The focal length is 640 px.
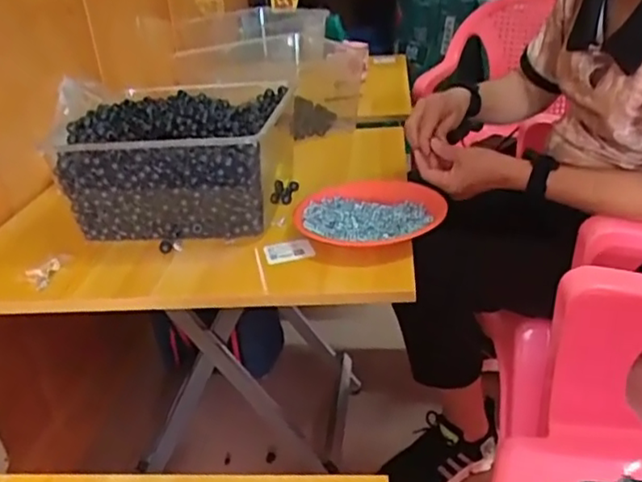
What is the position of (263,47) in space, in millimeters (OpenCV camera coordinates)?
(-148, -499, 1660)

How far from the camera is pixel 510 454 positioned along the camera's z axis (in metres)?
0.733

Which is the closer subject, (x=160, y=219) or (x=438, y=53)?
(x=160, y=219)

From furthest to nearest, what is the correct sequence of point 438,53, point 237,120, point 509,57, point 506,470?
point 438,53 → point 509,57 → point 237,120 → point 506,470

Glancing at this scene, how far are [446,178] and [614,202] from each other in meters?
0.215

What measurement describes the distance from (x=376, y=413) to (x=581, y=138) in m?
0.621

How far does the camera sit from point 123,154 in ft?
2.561

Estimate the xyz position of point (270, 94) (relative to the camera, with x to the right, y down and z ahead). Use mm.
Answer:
(-78, -224, 982)

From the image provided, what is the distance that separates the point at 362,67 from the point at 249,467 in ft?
3.016

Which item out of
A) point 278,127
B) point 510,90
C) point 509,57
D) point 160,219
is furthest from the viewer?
point 509,57

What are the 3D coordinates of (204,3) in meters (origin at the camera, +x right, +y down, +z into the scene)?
(-0.431, -0.879, 2.390)

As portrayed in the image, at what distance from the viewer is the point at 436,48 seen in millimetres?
2590

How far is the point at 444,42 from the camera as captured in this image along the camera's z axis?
255.8 centimetres

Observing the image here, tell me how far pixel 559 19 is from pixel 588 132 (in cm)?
19.9

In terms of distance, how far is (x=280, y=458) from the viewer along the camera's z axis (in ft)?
3.768

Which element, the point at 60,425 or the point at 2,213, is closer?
the point at 2,213

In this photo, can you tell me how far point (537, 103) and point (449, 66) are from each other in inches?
27.79

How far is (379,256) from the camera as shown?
76.2 centimetres

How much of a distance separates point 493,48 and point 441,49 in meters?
0.709

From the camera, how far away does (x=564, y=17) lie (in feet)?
3.138

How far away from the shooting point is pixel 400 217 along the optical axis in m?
0.823

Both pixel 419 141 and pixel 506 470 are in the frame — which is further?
pixel 419 141

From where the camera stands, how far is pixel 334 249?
2.488 ft
